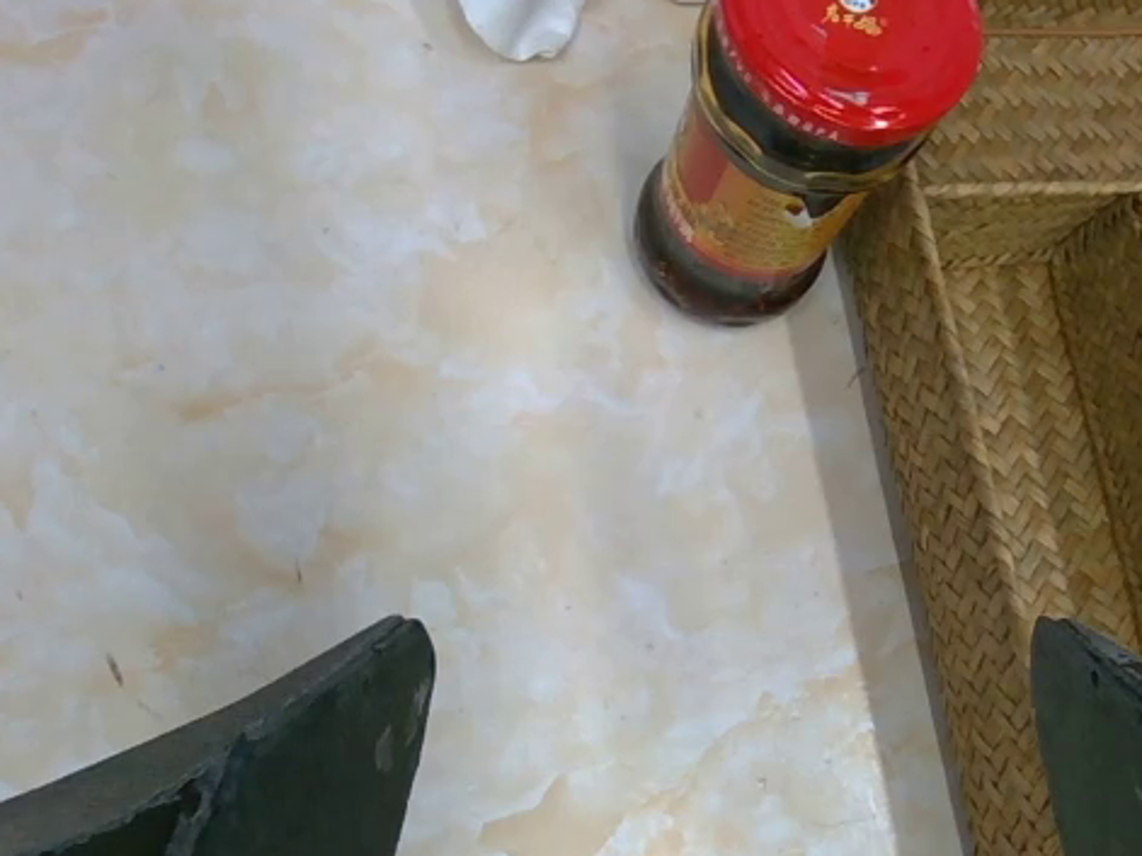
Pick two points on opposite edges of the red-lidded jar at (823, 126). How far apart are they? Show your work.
True size ≈ 5.7 cm
Edges: (695, 82), (910, 156)
Size in the image = √((910 - 695)² + (156 - 82)²) = 227 px
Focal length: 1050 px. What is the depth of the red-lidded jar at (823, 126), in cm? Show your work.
Distance from the camera = focal length × true size / size in the image = 1050 × 5.7 / 227 = 26.4 cm
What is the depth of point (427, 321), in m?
0.344
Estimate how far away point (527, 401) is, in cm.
34.7
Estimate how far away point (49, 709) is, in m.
0.294
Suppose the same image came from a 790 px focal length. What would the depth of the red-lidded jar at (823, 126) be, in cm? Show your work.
Distance from the camera = focal length × true size / size in the image = 790 × 5.7 / 227 = 19.8 cm
